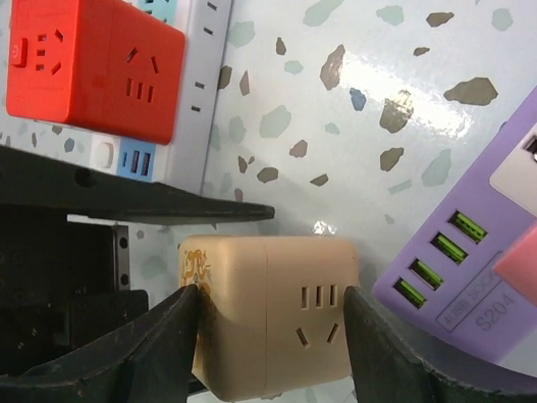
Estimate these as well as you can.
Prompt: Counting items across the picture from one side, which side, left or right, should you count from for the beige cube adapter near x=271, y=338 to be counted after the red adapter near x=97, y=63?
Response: left

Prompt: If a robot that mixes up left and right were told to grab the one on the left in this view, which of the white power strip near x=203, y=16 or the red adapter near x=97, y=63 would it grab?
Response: the white power strip

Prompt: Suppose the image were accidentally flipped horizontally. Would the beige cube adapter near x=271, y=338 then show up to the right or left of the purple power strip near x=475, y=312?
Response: right

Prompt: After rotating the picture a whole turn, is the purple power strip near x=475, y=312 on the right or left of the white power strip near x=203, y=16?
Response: right

